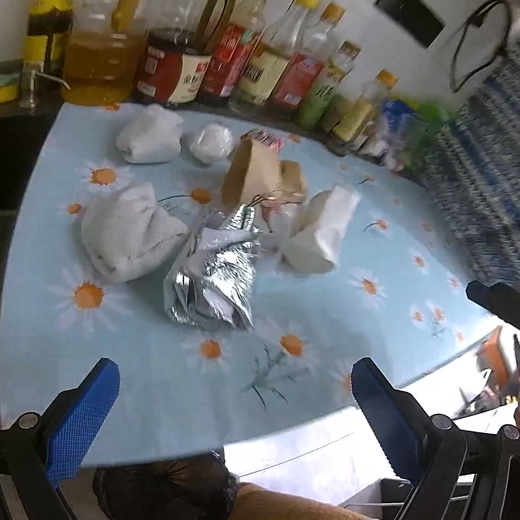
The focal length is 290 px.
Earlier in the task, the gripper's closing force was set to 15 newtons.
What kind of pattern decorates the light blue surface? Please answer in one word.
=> Floral
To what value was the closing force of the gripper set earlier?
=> 15 newtons
Find the distance between the daisy-print counter @ column 154, row 380 and the brown paper bag @ column 253, row 174. Answer in a sentence.
=> Measured point to point, the daisy-print counter @ column 154, row 380 and the brown paper bag @ column 253, row 174 are 0.190m apart.
How much length does the object @ column 323, row 234 have? Answer in a sentence.
=> The actual length of the object @ column 323, row 234 is close to 0.090m.
Now find how far the crumpled silver foil bag @ column 214, row 273 is from the object @ column 323, row 234. Answer in a sentence.
=> A string stretched from the object @ column 323, row 234 to the crumpled silver foil bag @ column 214, row 273 would measure 0.120m.
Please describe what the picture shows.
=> A two-fingered gripper with blue pads is positioned before a light blue covered counter holding several crumpled wrapped or bagged items, with a row of bottles along the back.
